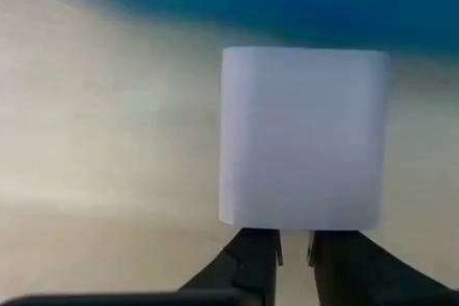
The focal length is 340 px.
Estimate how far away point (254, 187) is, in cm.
8.2
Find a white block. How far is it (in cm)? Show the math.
Location: (302, 93)
Endpoints: (299, 228), (305, 49)
Apparent size = √((305 − 299)² + (228 − 49)²) = 179 px
True size ≈ 4.3 cm
Distance from the camera = focal length × true size / apparent size = 340 × 4.3 / 179 = 8.2 cm
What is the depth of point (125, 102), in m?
0.11
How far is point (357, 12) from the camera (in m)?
0.10
